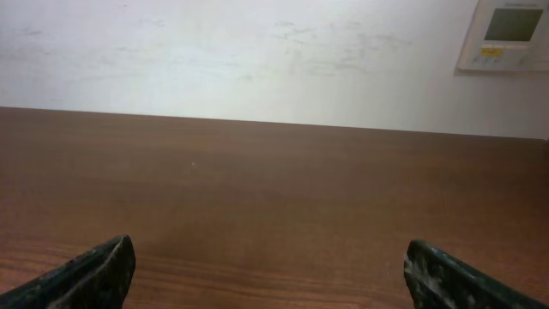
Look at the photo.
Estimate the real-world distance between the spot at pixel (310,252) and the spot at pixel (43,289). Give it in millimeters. ~282 mm
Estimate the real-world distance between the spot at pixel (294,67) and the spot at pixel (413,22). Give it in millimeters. ~233 mm
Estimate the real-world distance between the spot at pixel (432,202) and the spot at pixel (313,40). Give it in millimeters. ~358 mm
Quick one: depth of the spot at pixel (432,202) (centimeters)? ~39.9 cm
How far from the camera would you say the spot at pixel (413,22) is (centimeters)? ~51.4 cm
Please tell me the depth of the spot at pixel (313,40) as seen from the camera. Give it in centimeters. ~54.3 cm
